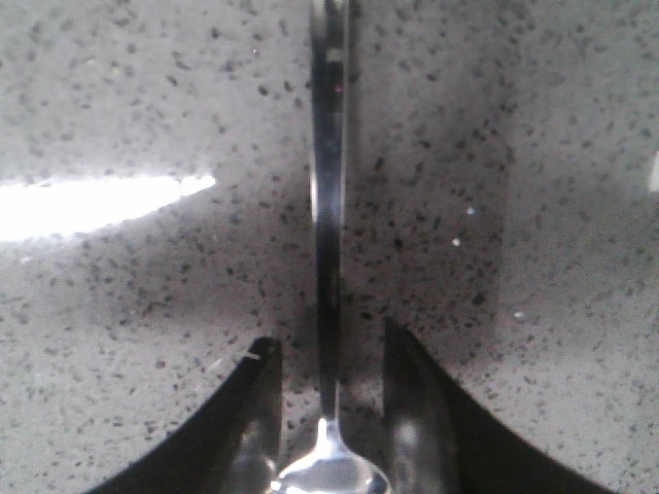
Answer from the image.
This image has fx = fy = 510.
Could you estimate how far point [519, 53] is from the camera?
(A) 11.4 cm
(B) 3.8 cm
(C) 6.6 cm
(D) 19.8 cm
A

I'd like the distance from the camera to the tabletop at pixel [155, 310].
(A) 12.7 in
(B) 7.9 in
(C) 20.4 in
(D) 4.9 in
D

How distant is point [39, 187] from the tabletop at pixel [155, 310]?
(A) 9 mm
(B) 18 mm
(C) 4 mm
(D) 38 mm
D

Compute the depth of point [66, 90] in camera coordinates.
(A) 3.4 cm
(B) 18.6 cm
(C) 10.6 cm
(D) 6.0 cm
C

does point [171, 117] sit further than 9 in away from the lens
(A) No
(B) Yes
A

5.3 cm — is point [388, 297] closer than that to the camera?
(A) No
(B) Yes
A

